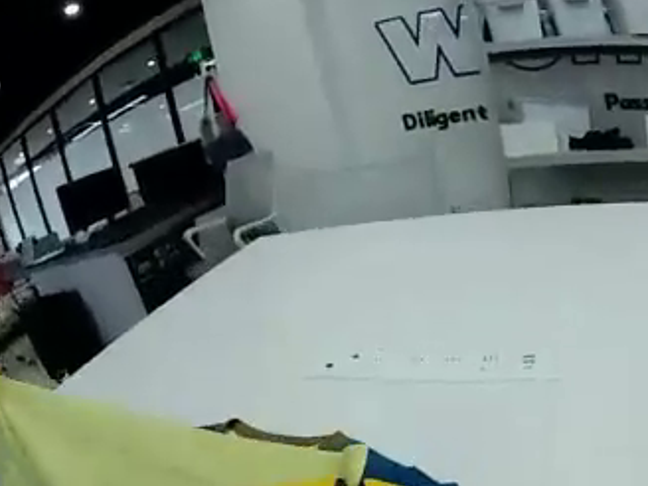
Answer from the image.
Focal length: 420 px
Query: Say the depth of the point at (x=172, y=267). Give it in metres.
Result: 2.33 m
Query: Estimate the distance that separates the point at (x=230, y=200) and the point at (x=378, y=99). Give it in metres.
Result: 1.11 m
Query: Assess if the point at (x=532, y=190) is at a larger distance from the camera than the point at (x=407, y=382).
Result: yes
